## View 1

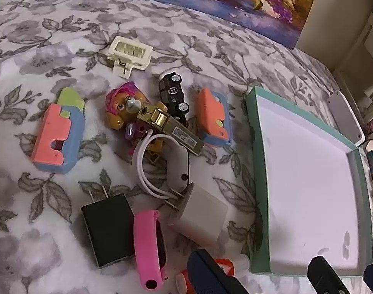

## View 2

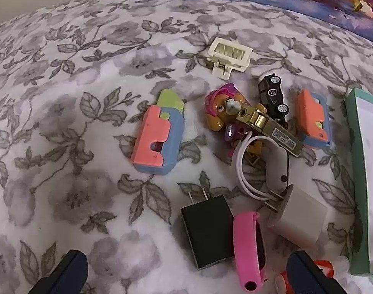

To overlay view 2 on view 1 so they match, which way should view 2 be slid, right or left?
left
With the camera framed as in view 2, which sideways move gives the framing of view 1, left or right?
right
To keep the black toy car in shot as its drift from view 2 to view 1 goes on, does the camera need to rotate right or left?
left
